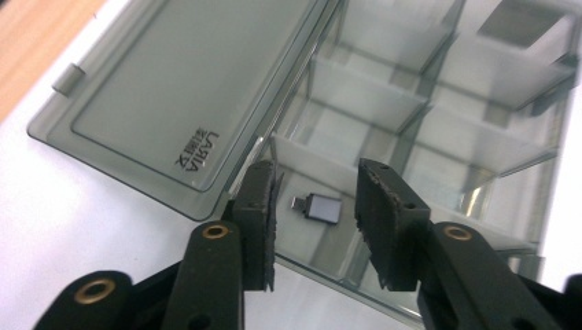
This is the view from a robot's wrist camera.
<question>Is the separation between the small grey adapter seen at (319, 206) and the camera under 10 centimetres? Reply YES or NO.</question>
<answer>NO</answer>
<question>Which is at a greater distance from the camera, point (195, 105) or point (475, 132)?</question>
<answer>point (195, 105)</answer>
<question>Find out if point (456, 62) is farther than 41 centimetres from the camera
Reply YES or NO.</question>
<answer>NO</answer>
<question>Determine whether point (538, 138) is positioned farther from the camera than point (328, 272). Reply YES or NO.</question>
<answer>YES</answer>
<question>i need the depth for point (315, 197)
No need to be exact. Don't use digits.</question>
<answer>seventeen centimetres</answer>
<question>Estimate how far from the lens point (415, 32) is. No need to be exact. Don't use digits.</question>
<answer>seventeen centimetres</answer>
<question>Any idea how far the small grey adapter seen at (319, 206) is from point (475, 132)? No need to be exact. Don't use digits.</question>
<answer>nine centimetres</answer>
<question>What's the length of the vector from point (456, 62) to point (328, 272)? No need to be exact. Don't use digits.</question>
<answer>fifteen centimetres</answer>
